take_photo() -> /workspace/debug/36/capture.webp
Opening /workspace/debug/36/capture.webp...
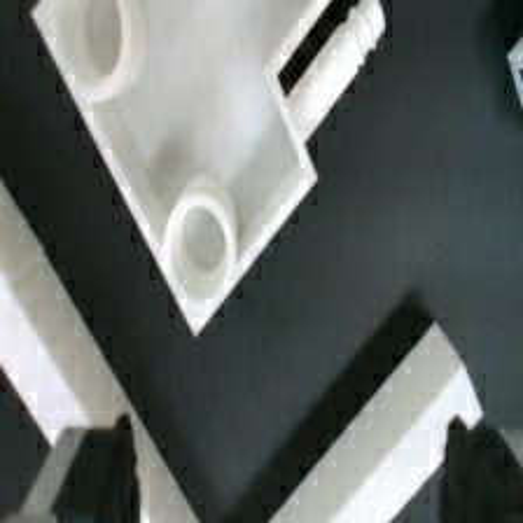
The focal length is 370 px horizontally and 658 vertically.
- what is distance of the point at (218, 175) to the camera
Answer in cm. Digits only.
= 18.7
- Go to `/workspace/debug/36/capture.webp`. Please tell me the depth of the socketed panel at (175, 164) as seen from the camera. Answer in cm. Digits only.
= 18.6
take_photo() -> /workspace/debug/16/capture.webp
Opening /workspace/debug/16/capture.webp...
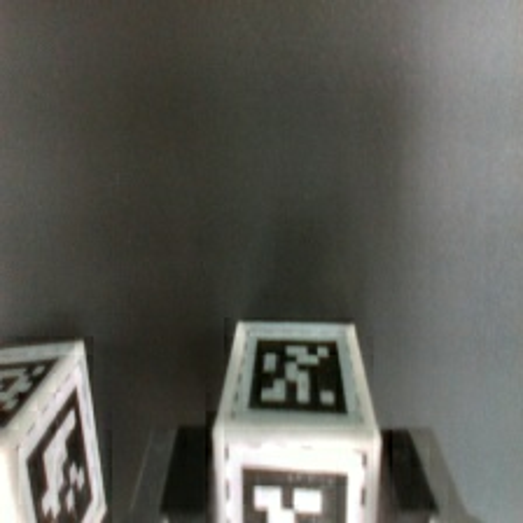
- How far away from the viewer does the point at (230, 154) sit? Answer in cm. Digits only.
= 9.3
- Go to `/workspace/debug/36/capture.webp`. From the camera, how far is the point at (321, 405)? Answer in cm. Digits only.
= 21.4
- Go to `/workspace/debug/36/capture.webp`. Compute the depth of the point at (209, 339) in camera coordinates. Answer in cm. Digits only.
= 20.5
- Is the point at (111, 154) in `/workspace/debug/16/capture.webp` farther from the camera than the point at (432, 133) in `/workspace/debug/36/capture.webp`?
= no
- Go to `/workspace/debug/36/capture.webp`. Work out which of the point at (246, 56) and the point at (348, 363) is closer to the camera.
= point at (246, 56)
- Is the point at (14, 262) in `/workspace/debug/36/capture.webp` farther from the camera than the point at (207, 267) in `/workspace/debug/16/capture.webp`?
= yes
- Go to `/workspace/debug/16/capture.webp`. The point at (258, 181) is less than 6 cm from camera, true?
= no
